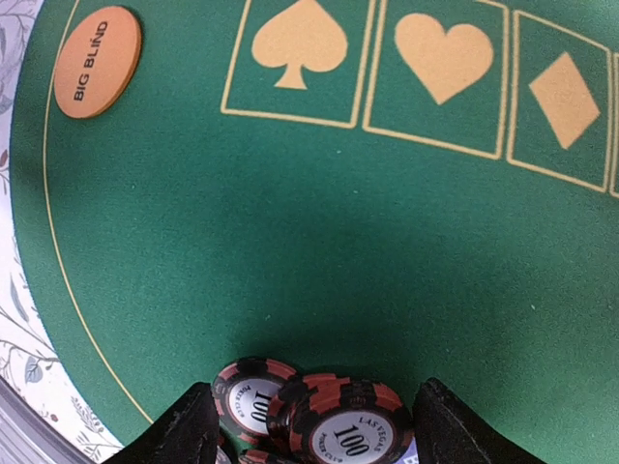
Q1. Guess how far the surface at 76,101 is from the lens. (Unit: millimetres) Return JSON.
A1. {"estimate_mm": 103}

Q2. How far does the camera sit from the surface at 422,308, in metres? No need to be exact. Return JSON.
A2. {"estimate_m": 0.10}

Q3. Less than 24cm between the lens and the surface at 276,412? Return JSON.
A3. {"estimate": true}

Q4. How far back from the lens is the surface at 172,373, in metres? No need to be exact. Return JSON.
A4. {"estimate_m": 0.11}

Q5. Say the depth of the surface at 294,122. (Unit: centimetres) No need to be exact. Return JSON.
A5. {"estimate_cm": 9}

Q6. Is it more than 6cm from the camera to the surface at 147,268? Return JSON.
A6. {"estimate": true}

